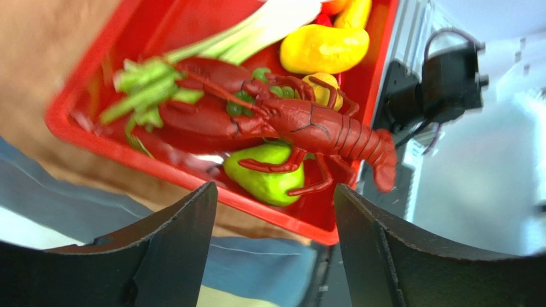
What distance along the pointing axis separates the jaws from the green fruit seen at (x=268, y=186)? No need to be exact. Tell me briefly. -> Looks like 0.08 metres.
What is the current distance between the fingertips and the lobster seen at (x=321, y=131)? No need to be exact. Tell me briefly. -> roughly 0.15 metres
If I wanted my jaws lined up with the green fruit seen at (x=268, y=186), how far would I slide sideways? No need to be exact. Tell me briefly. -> Roughly 0.01 metres left.
